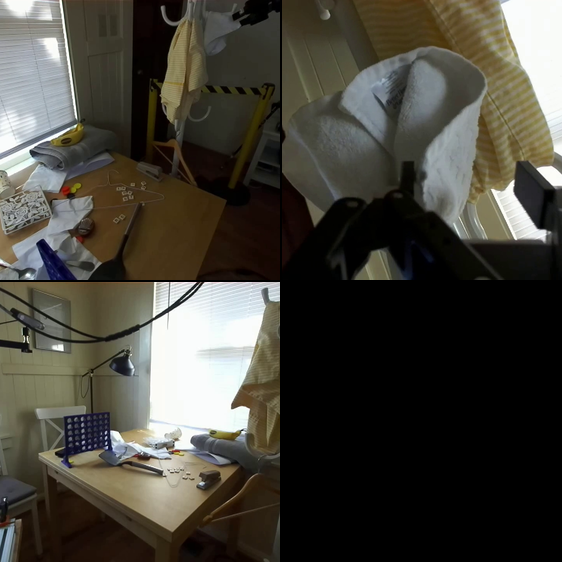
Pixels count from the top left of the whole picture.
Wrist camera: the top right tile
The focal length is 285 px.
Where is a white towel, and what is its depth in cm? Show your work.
Pixel: (343, 149)
Edges: (293, 114), (476, 144)
Size in pixels = √((476 − 293)² + (144 − 114)²) = 185 px
Physical size ≈ 13.8 cm
Distance = focal length × physical size ÷ size in pixels = 285 × 13.8 ÷ 185 = 21.3 cm
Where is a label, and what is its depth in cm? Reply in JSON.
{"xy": [391, 92], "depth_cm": 24.3}
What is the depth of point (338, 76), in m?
0.97
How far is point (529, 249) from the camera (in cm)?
9.2
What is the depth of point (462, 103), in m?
0.24
